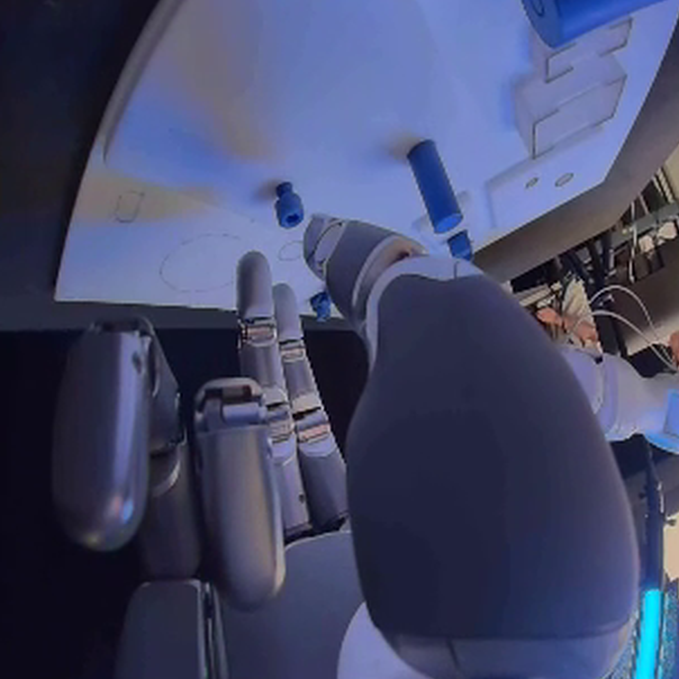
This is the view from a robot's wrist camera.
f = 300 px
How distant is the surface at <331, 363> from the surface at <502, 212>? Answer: roughly 335 millimeters
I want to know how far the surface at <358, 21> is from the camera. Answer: roughly 89 millimeters
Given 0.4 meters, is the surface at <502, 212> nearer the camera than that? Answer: yes
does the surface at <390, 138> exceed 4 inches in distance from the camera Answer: yes
